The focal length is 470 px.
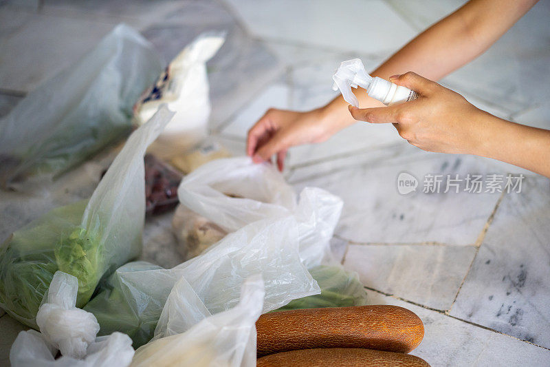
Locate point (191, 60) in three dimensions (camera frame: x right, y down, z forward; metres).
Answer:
(-0.22, -0.32, 1.24)

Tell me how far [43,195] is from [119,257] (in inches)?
16.4

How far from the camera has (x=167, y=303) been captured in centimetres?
76

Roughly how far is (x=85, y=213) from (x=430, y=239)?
0.77 meters

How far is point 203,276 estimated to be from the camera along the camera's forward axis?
839 mm

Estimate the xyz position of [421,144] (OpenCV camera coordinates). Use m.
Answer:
(0.24, -0.07, 0.78)

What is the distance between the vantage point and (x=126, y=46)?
1468 mm

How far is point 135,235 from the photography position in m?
0.98

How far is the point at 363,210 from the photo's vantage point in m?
1.23

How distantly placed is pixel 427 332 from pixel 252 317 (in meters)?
0.45

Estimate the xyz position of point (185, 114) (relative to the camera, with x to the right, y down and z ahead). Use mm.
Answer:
(-238, -184, 1260)

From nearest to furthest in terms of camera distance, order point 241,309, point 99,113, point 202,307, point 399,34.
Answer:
1. point 241,309
2. point 202,307
3. point 99,113
4. point 399,34

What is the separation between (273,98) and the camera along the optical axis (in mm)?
1585

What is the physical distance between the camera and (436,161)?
134cm

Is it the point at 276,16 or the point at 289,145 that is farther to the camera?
the point at 276,16

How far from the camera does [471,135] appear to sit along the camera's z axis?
0.74 m

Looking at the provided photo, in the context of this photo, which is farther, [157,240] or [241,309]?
[157,240]

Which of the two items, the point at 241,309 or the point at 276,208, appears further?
the point at 276,208

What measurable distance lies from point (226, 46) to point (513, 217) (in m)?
1.19

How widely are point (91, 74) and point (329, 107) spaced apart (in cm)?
77

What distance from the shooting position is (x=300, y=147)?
1430mm

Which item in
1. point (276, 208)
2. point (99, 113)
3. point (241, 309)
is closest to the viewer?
point (241, 309)

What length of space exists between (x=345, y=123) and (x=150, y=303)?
22.4 inches
